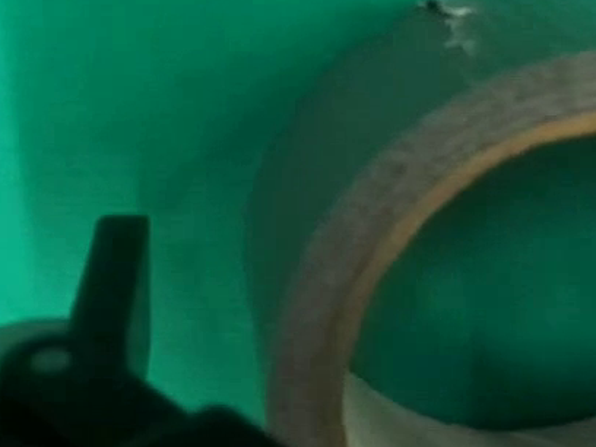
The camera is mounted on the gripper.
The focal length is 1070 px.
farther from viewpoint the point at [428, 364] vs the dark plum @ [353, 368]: dark plum not visible
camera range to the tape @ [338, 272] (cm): 14.0
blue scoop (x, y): not in view
